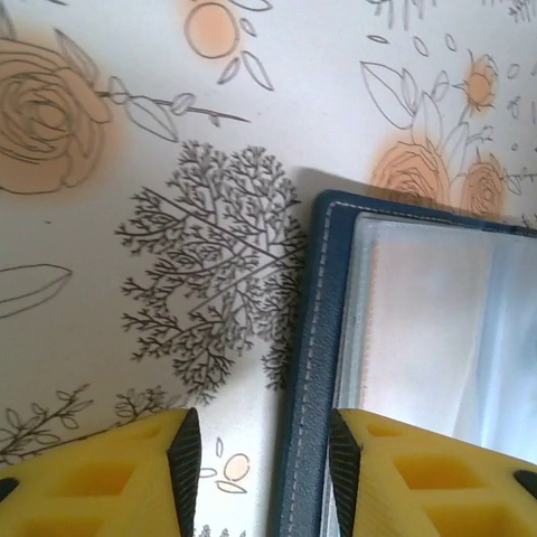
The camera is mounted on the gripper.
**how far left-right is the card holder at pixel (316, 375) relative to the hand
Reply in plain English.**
0.013 m to the right, roughly.

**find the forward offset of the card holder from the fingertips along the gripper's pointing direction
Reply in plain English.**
Estimated 0.018 m.

